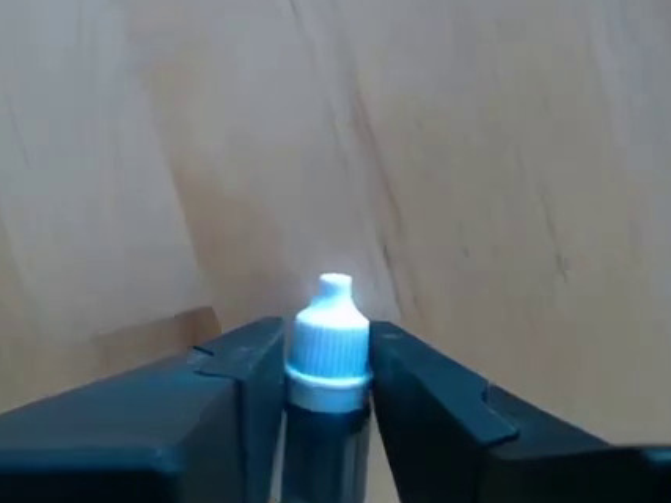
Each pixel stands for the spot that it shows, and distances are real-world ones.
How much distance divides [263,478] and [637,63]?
0.093 meters

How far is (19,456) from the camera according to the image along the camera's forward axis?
0.034 meters

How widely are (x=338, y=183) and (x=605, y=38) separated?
0.052 metres

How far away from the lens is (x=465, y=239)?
9.9 cm

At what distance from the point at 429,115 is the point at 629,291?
49 mm

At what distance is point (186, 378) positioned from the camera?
0.066 metres

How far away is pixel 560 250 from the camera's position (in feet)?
0.322

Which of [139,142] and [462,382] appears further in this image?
[139,142]

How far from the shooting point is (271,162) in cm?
9.8

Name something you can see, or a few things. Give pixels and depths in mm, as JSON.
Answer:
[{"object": "white cap", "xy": [329, 334], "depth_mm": 91}, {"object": "dark food coloring bottle", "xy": [329, 381], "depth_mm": 91}]

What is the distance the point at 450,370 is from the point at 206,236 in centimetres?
5.2

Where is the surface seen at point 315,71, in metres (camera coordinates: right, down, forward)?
(-0.004, -0.033, 0.095)

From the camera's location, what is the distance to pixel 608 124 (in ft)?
0.309

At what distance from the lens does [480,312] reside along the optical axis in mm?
101

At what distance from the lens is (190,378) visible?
0.066 m

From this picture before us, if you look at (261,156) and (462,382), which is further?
(261,156)

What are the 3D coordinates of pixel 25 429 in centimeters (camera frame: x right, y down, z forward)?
(-3.0, 1.7, 4.7)
